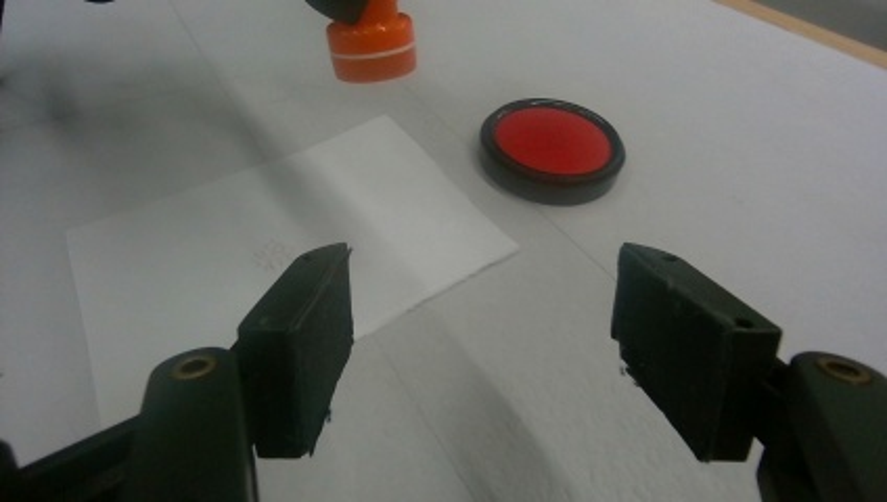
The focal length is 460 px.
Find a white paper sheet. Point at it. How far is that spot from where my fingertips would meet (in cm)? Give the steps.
Where the fingertips would meet: at (478, 285), depth ≈ 11.2 cm
White paper sheet: at (176, 264), depth ≈ 17.3 cm
Ahead = object depth - fingertip depth = 17.3 - 11.2 = 6.1 cm
Right of the fingertips ≈ -11.0 cm
Down from the fingertips ≈ -0.3 cm
Total distance = √(ahead² + right² + down²) = √(6.1² + (-11.0)² + (-0.3)²) = 12.6 cm
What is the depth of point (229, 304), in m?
0.162
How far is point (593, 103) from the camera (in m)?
0.262
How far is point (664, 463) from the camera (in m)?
0.133
